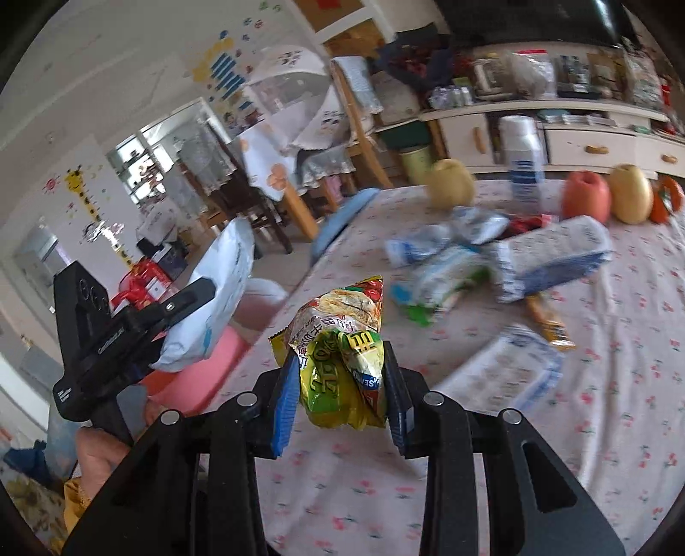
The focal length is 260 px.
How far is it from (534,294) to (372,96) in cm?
142.6

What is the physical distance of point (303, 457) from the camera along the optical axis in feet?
0.65

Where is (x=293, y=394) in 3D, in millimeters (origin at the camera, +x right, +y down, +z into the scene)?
(-19, 41, 90)

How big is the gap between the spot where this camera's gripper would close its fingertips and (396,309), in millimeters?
167

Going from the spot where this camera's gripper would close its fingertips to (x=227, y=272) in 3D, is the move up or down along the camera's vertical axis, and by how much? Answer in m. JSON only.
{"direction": "up", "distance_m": 0.045}

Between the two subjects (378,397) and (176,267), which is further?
(176,267)

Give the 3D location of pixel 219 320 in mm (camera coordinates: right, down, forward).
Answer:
(-96, 28, 186)

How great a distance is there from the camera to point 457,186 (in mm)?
335

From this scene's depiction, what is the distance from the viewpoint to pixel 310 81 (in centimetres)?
103.1

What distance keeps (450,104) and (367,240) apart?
42.17 inches

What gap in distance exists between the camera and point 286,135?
1.12 m

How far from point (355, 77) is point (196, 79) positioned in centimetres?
203.0

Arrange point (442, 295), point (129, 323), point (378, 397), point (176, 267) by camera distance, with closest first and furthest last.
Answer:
point (378, 397)
point (129, 323)
point (442, 295)
point (176, 267)

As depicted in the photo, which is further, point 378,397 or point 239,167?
point 239,167

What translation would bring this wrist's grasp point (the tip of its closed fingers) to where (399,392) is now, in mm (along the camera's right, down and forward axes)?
(17, -1, -49)

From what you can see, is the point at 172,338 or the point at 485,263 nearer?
the point at 172,338

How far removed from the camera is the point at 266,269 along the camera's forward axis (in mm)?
1588

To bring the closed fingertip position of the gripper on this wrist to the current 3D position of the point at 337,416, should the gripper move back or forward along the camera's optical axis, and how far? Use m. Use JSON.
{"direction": "back", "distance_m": 0.032}

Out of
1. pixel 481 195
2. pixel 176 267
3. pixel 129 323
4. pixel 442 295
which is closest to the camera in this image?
pixel 129 323

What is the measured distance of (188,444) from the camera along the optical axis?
6.0cm

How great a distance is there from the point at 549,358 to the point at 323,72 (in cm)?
140.3

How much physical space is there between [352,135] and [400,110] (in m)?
0.34

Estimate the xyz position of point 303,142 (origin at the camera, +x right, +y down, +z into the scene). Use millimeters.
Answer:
(-203, -702, 1169)

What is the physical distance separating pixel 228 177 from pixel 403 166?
1.01m

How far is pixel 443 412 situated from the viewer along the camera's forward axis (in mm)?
68

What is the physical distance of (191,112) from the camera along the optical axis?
329.0 centimetres

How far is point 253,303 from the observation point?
0.45 metres
